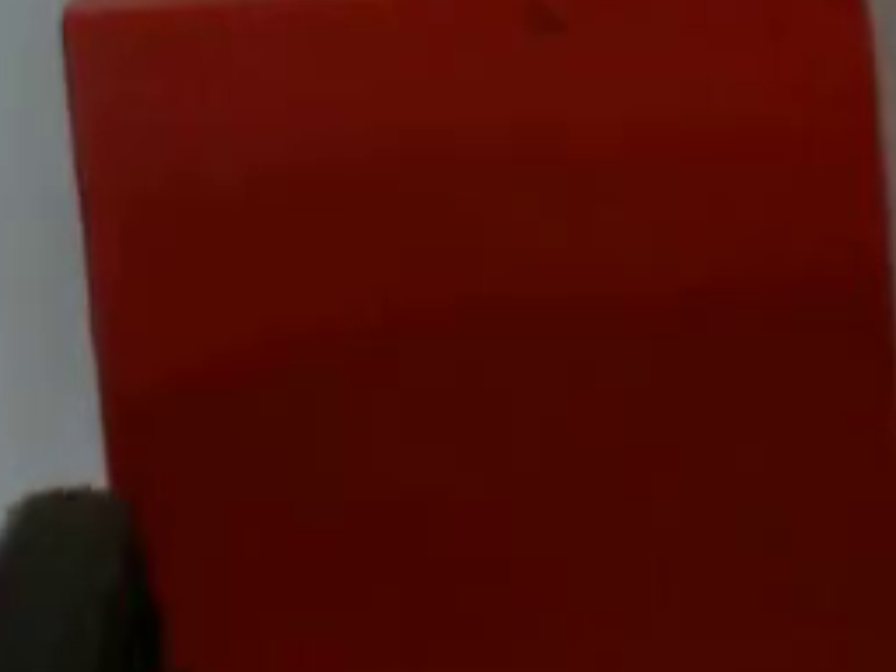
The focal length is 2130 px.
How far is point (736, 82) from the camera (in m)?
0.122
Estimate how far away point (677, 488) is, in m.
0.124
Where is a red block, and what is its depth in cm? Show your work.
Pixel: (491, 239)
Edge pixels: (103, 385), (895, 322)
Size in pixels = √((895 − 103)² + (385 − 322)²) = 795 px
True size ≈ 4.6 cm
Distance = focal length × true size / size in pixels = 2130 × 4.6 / 795 = 12.3 cm
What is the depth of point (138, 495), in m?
0.124
